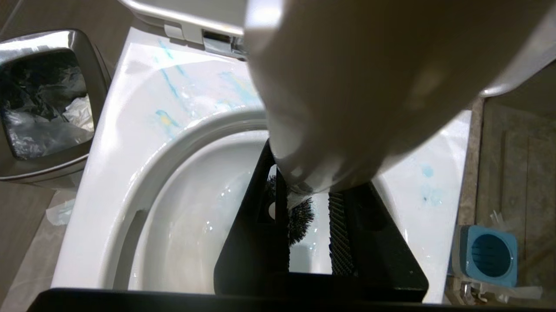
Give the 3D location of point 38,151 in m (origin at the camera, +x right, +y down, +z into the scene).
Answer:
(-0.359, -0.005, 0.408)

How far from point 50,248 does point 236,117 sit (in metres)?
0.62

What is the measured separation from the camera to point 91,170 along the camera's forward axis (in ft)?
0.89

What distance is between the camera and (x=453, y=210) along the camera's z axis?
0.30 m

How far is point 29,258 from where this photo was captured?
0.62 m

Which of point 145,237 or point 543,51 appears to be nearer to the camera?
point 543,51

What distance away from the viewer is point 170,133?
28.6 centimetres

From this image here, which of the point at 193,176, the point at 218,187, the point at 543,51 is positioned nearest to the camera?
the point at 543,51

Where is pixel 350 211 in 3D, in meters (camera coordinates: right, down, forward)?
(0.022, 0.018, 0.089)

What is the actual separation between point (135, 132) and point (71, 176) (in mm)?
224

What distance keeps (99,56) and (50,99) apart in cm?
15.9

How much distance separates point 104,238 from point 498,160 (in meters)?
0.91

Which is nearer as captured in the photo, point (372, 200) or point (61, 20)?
point (372, 200)

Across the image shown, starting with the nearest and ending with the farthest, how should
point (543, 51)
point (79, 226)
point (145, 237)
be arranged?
point (543, 51), point (79, 226), point (145, 237)

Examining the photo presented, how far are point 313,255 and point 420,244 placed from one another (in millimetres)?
123

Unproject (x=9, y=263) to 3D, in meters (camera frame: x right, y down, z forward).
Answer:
(-0.575, 0.230, 0.586)

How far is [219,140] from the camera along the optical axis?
0.35 meters

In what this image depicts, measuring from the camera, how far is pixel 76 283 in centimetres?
24.7

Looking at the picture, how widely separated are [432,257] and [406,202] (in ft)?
0.20

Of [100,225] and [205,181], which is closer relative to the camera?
[100,225]

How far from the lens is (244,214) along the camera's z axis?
86mm

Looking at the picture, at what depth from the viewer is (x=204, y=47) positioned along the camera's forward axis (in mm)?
301

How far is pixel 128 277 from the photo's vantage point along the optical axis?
0.30 metres
